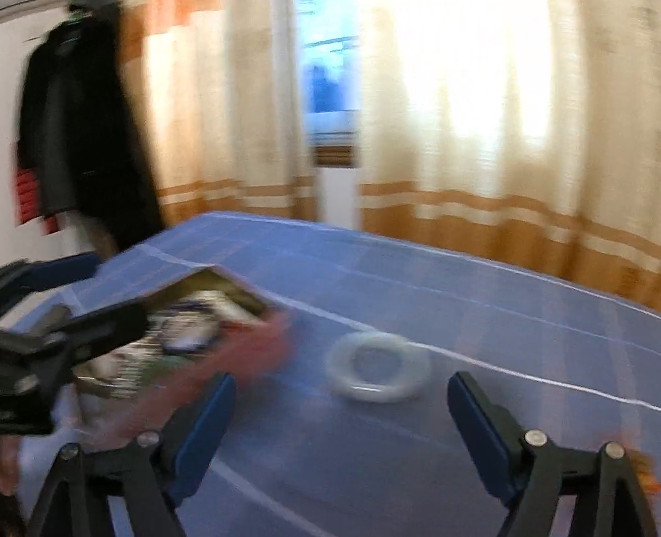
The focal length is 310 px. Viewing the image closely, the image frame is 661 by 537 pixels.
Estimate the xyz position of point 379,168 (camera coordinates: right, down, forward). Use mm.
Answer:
(122, -258, 755)

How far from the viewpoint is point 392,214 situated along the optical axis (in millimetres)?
810

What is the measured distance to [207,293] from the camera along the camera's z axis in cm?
35.4

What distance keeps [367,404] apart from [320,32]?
3.688 feet

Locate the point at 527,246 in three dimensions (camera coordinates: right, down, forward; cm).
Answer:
(50.0, -6.6, 67.2)

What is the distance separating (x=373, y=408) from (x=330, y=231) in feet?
1.100

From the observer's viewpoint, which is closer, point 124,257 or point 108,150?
point 124,257

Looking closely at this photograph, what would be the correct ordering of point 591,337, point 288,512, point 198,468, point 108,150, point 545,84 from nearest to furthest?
point 198,468 → point 288,512 → point 591,337 → point 545,84 → point 108,150

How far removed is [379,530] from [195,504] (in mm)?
118

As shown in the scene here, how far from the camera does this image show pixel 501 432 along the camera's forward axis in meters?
0.067

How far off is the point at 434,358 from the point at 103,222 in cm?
111.8

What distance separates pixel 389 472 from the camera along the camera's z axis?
16.4 centimetres

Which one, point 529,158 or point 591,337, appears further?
point 529,158

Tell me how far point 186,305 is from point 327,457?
233 mm

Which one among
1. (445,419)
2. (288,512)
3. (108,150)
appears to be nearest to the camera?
(288,512)

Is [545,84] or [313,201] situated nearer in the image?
[545,84]

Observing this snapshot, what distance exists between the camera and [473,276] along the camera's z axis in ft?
1.193

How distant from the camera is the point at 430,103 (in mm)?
584

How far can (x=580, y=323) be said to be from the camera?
0.865 ft

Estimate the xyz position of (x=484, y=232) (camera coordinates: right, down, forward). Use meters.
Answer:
(0.363, -0.091, 0.664)

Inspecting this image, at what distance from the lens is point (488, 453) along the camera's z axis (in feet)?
0.220

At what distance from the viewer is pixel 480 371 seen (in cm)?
23.3

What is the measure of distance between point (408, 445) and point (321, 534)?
8.5 centimetres
